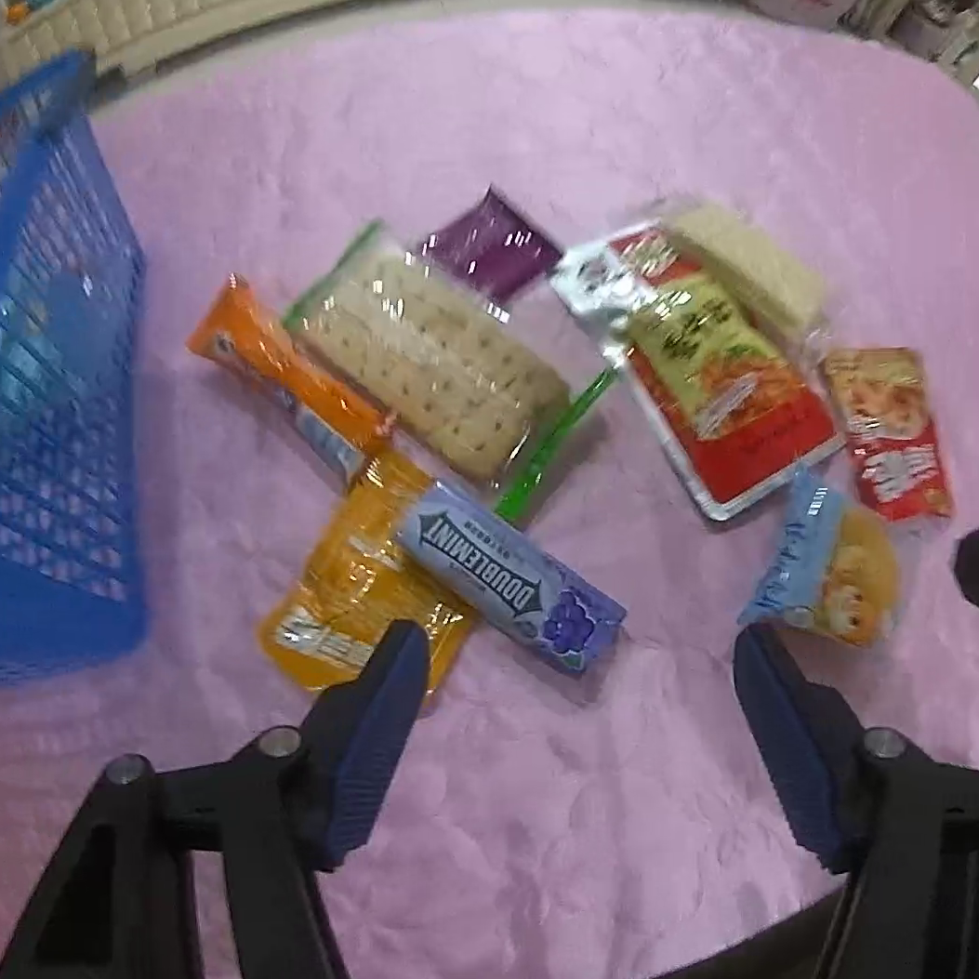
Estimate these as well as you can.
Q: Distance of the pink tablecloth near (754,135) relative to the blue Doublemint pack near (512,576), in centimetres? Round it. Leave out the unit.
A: 29
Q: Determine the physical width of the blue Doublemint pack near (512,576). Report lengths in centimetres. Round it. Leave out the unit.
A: 3
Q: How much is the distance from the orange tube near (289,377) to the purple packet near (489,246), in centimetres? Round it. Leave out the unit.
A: 10
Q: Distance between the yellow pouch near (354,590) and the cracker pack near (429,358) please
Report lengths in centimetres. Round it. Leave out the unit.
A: 9
